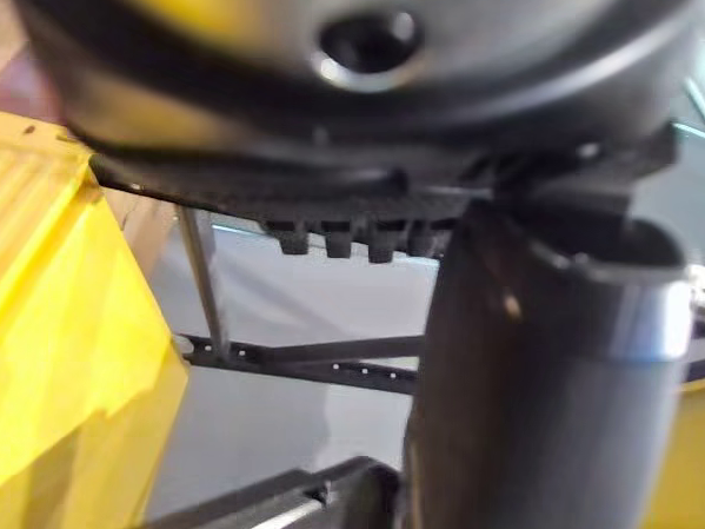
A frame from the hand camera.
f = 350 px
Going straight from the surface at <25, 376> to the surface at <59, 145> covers 13.2cm.
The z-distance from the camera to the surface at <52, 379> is 21.9cm.
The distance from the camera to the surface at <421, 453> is 6.7cm.
